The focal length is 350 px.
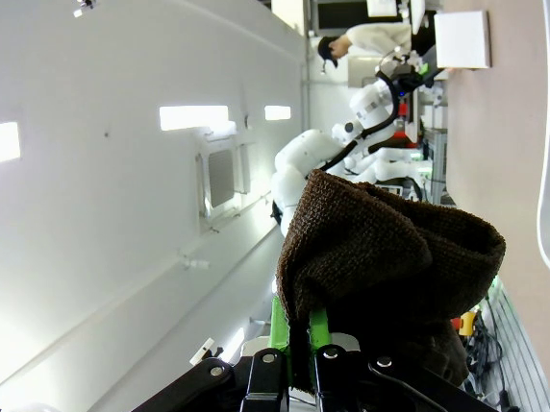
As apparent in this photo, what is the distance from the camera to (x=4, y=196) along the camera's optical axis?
4.616ft

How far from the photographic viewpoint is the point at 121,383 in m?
2.080

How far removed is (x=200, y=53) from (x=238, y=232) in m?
1.883

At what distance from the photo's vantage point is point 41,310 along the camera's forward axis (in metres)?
1.593

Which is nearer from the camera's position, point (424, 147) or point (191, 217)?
point (424, 147)

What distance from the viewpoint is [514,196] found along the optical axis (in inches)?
16.38

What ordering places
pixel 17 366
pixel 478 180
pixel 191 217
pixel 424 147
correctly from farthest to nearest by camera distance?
pixel 191 217 → pixel 424 147 → pixel 17 366 → pixel 478 180

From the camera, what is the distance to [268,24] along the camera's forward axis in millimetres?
4312

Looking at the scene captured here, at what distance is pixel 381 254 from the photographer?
11.7cm

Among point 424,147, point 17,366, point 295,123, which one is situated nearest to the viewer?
point 17,366

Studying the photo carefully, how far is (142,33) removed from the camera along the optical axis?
2245 millimetres

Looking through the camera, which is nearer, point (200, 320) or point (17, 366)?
point (17, 366)

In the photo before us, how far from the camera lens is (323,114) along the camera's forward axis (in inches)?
229.20

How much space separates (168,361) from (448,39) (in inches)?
110.85

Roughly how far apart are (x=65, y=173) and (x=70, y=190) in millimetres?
108

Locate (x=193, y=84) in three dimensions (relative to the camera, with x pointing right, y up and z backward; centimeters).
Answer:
(-71.8, 106.4, -290.8)

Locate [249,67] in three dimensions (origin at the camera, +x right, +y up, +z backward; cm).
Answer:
(-30.4, 161.4, -387.4)

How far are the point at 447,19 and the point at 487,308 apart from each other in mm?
703

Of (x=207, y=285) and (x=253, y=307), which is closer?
(x=207, y=285)

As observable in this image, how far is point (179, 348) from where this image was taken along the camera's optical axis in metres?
2.711

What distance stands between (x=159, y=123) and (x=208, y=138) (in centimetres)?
69.5

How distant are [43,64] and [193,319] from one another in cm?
232.3

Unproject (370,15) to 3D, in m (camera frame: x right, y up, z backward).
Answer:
(1.386, 2.808, -4.506)
